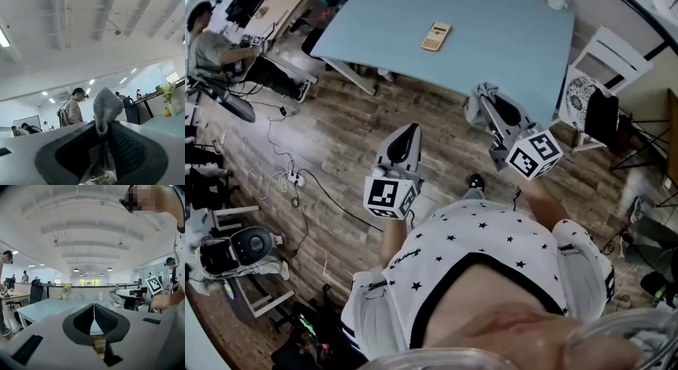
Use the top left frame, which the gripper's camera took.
the cloth @ (106, 100) z-depth: 0.10 meters
farther from viewpoint pixel (12, 74) vs pixel (44, 118): pixel (44, 118)
distance from camera to pixel (175, 63): 3.96 meters
